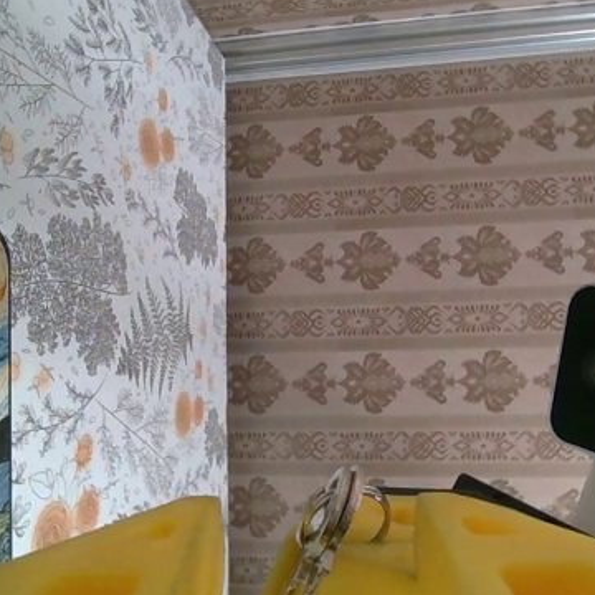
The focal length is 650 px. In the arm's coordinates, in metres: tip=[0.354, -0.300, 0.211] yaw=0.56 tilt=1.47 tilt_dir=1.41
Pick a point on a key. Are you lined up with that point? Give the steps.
Key: pixel (308, 569)
Going straight down, the gripper lands: left of the picture
Error right in the picture ≈ 0.004 m
Error up in the picture ≈ -0.006 m
Picture right, in the arm's axes = (cos(yaw), sin(yaw)) = (cos(0.56), sin(0.56)) = (0.847, 0.531)
Picture up, in the arm's axes = (-sin(yaw), cos(yaw)) = (-0.531, 0.847)
Move = error right * picture right + error up * picture up = 0.004 * (0.847, 0.531) + (-0.006) * (-0.531, 0.847) = (0.007, -0.003) m
Target = tip + move = (0.354, -0.300) + (0.007, -0.003) = (0.361, -0.303) m
Length of the move = sqrt(0.007^2 + (-0.003)^2) = 0.008 m
Lined up (within 0.02 m)? 0.008 < 0.02, so yes
